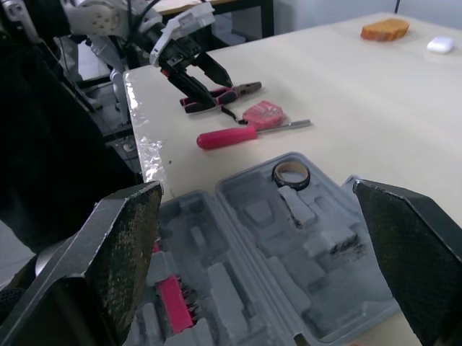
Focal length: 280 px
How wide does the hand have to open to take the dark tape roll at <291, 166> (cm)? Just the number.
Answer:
4.3
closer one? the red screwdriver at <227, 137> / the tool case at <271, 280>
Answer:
tool case
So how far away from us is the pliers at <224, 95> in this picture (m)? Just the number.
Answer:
0.496
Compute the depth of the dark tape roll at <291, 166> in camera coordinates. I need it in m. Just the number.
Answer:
0.345
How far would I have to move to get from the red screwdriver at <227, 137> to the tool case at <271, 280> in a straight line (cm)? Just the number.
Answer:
22.8
